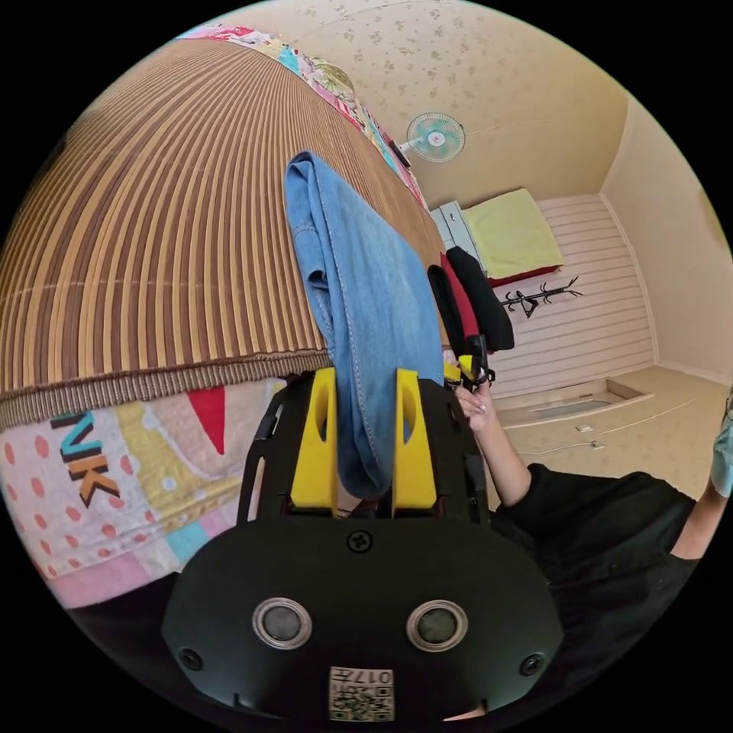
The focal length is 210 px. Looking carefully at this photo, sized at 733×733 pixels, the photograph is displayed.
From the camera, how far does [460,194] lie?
1780 mm

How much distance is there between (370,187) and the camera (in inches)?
15.24

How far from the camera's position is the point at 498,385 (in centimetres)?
255.3

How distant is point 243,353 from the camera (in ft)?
0.391

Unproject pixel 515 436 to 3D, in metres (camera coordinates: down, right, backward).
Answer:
(0.534, 1.273, -1.589)

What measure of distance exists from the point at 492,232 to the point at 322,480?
279.5 centimetres

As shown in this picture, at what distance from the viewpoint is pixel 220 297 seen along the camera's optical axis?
10.9cm

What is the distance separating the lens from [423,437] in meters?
0.082

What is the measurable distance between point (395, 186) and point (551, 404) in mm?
2841

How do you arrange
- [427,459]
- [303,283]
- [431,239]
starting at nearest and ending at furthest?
[427,459]
[303,283]
[431,239]

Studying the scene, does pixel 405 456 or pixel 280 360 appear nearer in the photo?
pixel 405 456

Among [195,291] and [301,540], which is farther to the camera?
[195,291]

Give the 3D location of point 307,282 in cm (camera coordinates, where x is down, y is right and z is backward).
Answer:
(-7.5, -5.1, -16.1)

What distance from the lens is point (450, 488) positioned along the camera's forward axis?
0.213ft

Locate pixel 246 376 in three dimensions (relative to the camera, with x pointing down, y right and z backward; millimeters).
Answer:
(1, -76, -119)

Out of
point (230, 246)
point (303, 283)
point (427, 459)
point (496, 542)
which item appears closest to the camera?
point (496, 542)

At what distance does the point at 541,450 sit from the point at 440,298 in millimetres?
1356

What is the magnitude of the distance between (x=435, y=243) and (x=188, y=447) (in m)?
1.205

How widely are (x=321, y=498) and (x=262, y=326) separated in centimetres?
11.6

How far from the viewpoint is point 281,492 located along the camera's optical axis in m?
0.062

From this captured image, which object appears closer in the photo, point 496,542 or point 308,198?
point 496,542

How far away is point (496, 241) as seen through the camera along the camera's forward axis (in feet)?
6.147

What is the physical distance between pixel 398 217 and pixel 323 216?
1.644ft
